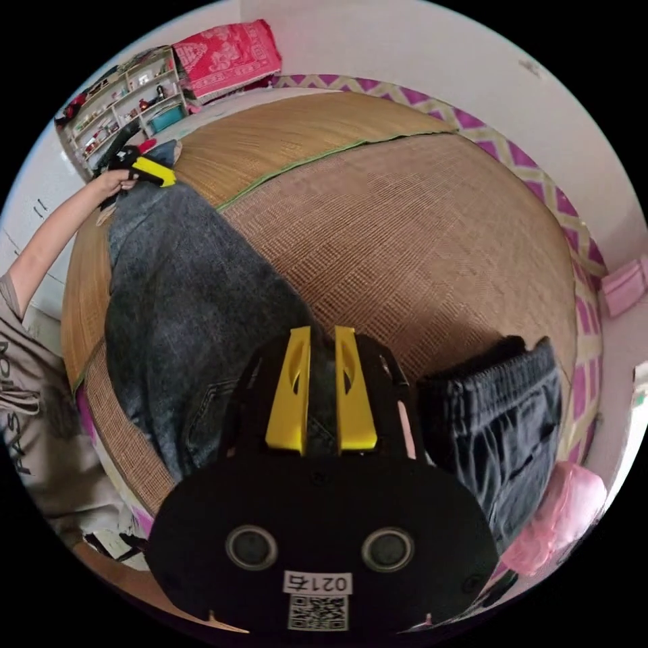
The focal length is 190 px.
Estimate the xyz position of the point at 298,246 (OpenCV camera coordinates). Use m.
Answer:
(-0.043, -0.130, 0.274)

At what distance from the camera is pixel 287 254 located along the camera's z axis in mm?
272

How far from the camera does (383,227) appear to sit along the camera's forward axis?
11.24 inches

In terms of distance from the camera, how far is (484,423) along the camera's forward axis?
142 mm

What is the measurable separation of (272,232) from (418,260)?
237mm

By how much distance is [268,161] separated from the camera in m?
0.363

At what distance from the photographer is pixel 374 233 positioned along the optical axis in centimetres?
28.2

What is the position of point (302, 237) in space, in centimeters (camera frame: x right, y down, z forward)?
(-3.7, -14.4, 27.6)

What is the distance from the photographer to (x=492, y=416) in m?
0.144

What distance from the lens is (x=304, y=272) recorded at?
0.257 meters

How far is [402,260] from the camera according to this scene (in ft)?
0.881

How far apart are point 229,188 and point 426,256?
1.385 feet

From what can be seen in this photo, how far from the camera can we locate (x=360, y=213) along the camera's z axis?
0.963 feet

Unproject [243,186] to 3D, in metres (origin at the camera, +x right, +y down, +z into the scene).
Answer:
(-0.178, -0.310, 0.323)

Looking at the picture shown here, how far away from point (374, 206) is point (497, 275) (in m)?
0.248
